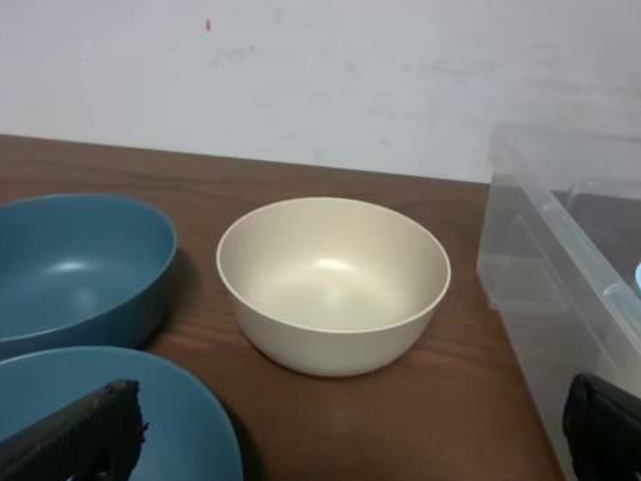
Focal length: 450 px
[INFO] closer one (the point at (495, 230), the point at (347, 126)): The point at (495, 230).
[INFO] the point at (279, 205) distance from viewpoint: 376 mm.
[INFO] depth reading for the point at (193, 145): 631 mm.
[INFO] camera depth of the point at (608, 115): 534 mm.
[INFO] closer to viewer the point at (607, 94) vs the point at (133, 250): The point at (133, 250).
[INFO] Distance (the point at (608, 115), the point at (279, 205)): 446 mm.
